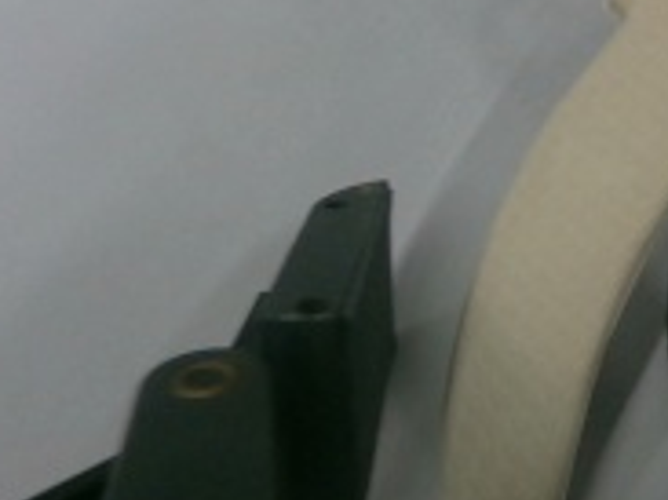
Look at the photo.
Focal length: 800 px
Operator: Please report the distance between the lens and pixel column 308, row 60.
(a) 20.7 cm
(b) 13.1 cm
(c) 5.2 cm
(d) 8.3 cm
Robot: b
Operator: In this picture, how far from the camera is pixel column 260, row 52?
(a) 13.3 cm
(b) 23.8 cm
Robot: a
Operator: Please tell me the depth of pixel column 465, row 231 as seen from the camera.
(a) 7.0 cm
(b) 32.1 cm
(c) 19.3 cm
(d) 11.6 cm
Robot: d
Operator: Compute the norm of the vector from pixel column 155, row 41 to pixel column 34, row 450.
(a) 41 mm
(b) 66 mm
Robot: b
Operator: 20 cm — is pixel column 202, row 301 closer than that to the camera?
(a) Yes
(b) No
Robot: a
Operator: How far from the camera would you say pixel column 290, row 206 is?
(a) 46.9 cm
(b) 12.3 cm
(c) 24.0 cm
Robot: b
